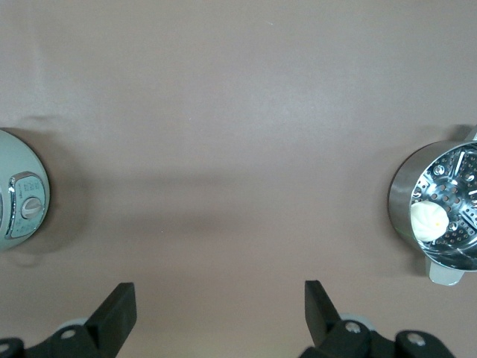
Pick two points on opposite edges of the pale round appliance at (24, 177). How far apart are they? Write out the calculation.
True size ≈ 18.2 cm
Edge pixels: (24, 144), (24, 239)
Size in pixels = 239 - 144 = 95 px
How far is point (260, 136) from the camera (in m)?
0.566
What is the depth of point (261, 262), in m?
0.604
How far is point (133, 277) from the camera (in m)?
0.618
